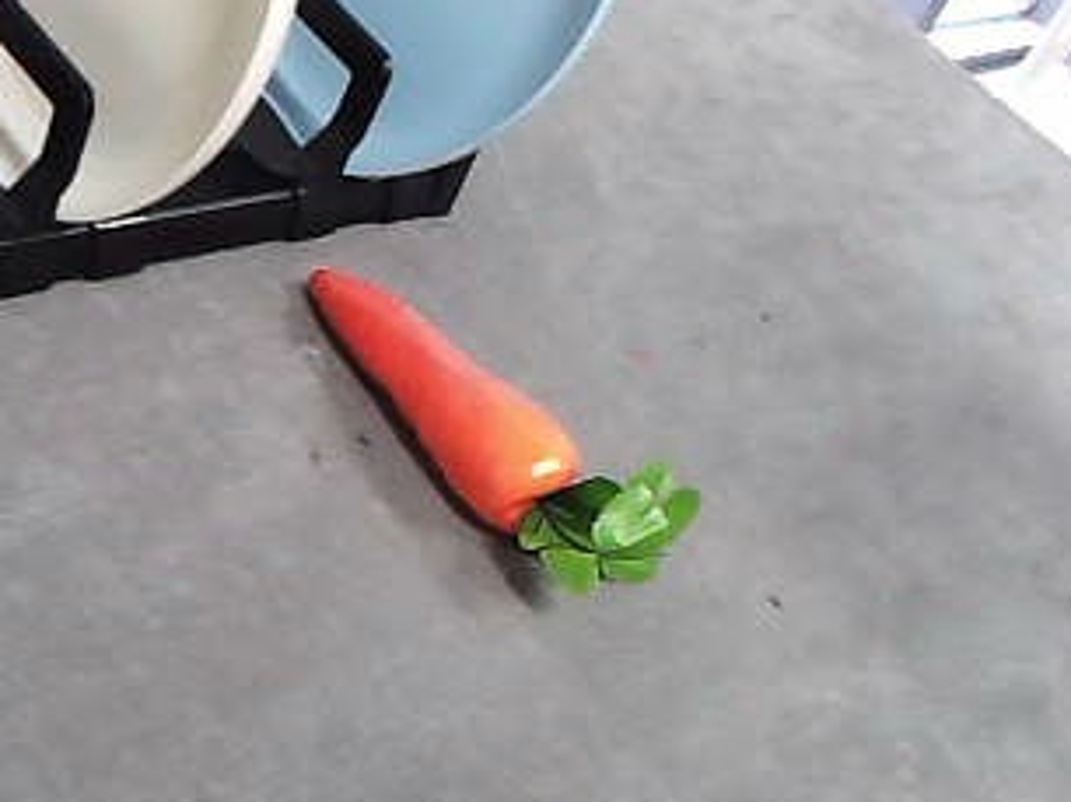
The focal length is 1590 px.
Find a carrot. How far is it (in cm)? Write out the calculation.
Position in the image: (498, 443)
Edge pixels: (351, 355), (659, 555)
Size in pixels = sqrt((659 - 351)^2 + (555 - 355)^2) = 367 px
Physical size: about 13.8 cm
Depth = focal length * physical size / size in pixels = 1590 * 13.8 / 367 = 59.8 cm
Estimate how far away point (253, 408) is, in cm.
56.8
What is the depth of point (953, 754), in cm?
57.4
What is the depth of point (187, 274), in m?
0.607
